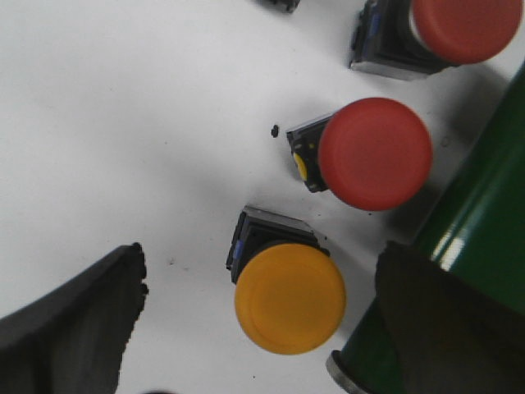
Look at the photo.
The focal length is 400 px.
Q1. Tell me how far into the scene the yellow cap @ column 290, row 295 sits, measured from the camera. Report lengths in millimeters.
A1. It's about 135 mm away.

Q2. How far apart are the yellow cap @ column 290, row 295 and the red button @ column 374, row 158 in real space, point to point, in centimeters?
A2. 5.4 cm

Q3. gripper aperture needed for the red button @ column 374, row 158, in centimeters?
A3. It measures about 3.8 cm.

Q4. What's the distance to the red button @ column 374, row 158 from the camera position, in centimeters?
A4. Maybe 13.4 cm.

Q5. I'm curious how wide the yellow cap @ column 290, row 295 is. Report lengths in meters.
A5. It measures about 0.037 m.

